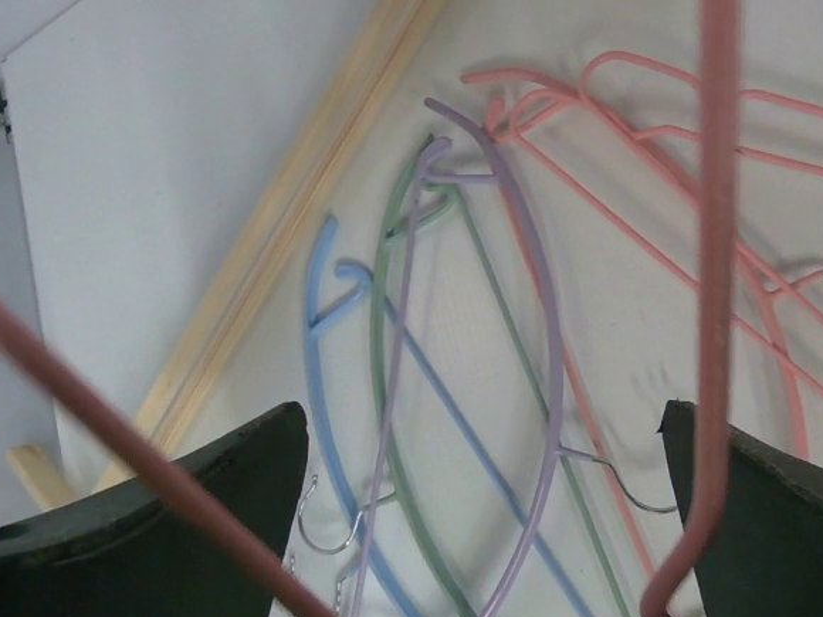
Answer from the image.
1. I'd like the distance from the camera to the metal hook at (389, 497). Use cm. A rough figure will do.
42
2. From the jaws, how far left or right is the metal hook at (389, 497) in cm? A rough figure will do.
left: 7
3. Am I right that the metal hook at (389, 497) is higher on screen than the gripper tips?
no
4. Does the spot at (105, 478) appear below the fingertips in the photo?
yes
